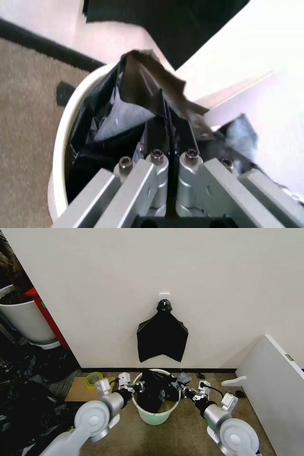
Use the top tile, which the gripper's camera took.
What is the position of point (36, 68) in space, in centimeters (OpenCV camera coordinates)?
(-31.8, -9.5, 41.7)

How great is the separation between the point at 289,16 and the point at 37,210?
77.5 cm

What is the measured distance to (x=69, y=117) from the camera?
0.184 metres

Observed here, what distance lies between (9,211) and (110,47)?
0.375m

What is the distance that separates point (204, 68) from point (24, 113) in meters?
0.577

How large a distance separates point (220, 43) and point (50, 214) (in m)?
0.594

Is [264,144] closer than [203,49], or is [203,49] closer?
[203,49]

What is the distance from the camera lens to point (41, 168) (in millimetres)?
363

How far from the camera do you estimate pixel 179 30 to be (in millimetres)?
390

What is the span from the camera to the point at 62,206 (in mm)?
161

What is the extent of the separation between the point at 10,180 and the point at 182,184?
1.328 ft

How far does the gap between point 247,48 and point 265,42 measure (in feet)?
0.190

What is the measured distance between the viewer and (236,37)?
492 mm

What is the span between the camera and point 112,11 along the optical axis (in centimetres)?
32.0

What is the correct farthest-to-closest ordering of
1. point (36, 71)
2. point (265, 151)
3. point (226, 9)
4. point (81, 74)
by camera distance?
point (265, 151) → point (81, 74) → point (36, 71) → point (226, 9)

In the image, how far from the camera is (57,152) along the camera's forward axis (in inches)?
6.75

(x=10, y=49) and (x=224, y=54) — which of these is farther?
(x=224, y=54)

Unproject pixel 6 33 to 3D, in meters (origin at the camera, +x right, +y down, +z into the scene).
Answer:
(-0.362, -0.151, 0.374)

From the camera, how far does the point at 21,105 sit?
1.220 ft

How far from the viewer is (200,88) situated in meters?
0.705

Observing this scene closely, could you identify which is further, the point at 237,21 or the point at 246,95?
the point at 246,95

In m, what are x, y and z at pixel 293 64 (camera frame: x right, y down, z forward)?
(0.592, -0.160, 0.644)

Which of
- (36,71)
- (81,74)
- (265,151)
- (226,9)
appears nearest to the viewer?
(226,9)
